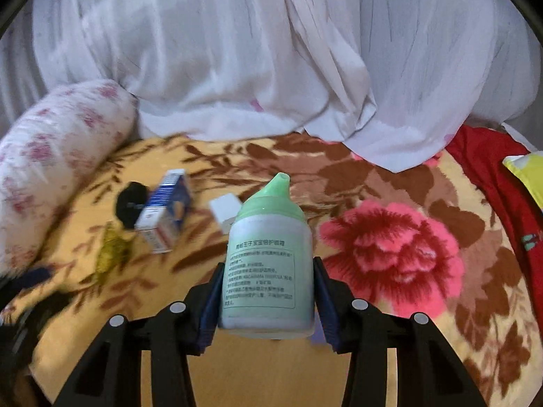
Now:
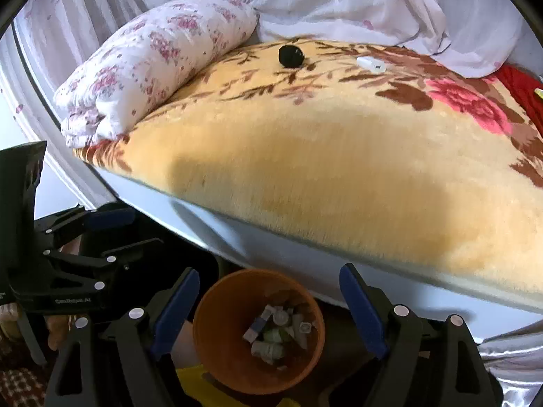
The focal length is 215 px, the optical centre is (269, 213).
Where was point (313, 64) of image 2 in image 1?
hidden
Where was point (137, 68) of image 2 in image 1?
out of view
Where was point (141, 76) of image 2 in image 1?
[2, 248]
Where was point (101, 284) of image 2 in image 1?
on the gripper
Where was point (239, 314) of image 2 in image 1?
out of view
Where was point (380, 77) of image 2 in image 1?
hidden
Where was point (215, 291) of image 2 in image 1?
out of view
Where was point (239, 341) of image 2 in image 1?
out of view
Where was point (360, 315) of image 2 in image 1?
on the gripper
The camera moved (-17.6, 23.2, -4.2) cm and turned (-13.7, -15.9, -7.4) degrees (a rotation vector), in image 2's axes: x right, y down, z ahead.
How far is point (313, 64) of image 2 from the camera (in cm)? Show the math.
In image 1: hidden, so can't triangulate
Estimated depth ≈ 36.6 cm
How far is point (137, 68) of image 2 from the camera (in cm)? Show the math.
In image 1: out of view, so can't triangulate
Estimated depth ≈ 29.6 cm
